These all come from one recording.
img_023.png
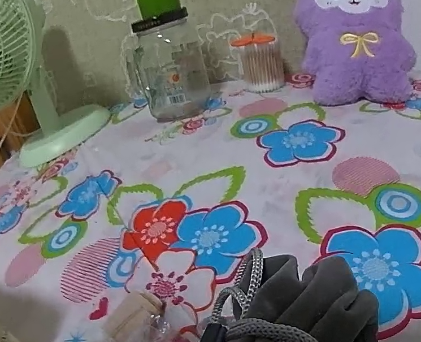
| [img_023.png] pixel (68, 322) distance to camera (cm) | 20.7 |
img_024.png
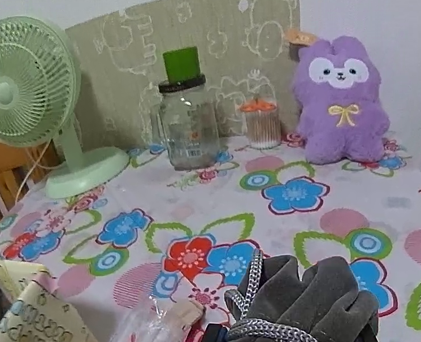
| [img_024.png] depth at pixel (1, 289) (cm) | 24.8 |
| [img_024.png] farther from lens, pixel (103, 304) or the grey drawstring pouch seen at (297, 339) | pixel (103, 304) |
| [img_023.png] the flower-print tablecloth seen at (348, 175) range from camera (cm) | 25.9 |
